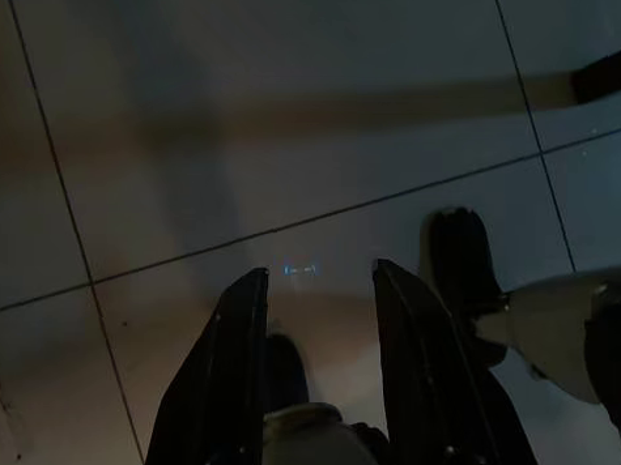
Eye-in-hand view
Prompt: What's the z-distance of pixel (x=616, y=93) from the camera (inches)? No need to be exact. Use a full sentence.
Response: Relative to the camera, pixel (x=616, y=93) sits at a depth of 26 in.

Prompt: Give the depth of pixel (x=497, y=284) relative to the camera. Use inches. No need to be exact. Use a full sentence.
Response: The camera sees pixel (x=497, y=284) at a depth of 26 in.

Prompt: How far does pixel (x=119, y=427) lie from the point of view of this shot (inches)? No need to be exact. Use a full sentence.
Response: Pixel (x=119, y=427) lies at roughly 24 in from the camera.

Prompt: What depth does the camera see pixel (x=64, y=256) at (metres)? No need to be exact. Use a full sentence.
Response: The camera is separated from pixel (x=64, y=256) by 0.61 m.

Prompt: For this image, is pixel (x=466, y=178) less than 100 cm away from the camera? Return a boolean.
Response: true

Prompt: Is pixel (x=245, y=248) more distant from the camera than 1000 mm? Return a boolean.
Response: false

